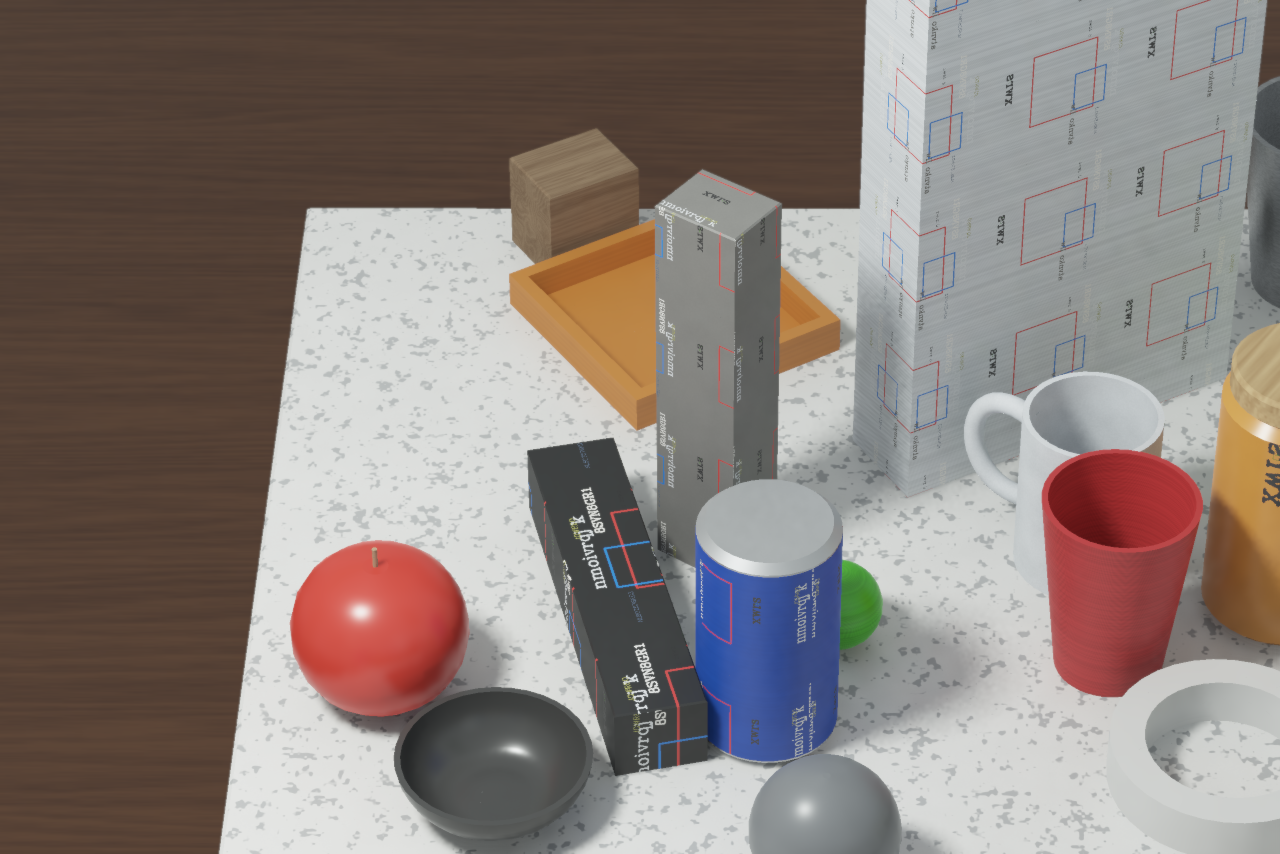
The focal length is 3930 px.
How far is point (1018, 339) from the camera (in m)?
1.934
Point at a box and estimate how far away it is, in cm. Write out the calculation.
Pixel: (617, 608)
Edge pixels: (566, 621), (667, 589)
Apparent size = sqrt((667 - 566)^2 + (621 - 589)^2) = 106 px
Real size: about 5.1 cm
Depth = focal length * real size / apparent size = 3930 * 5.1 / 106 = 189.1 cm
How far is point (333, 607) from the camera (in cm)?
179.6
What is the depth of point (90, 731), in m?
2.817
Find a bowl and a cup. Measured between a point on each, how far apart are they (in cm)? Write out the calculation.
Bowl: at (493, 762), depth: about 180.9 cm
Cup: at (1116, 564), depth: about 178.1 cm
Offset across the image: about 29.8 cm
Depth offset = 180.9 - 178.1 = 2.8 cm
Total distance = sqrt(offset across the image^2 + depth offset^2) = sqrt(29.8^2 + 2.8^2) = 29.9 cm
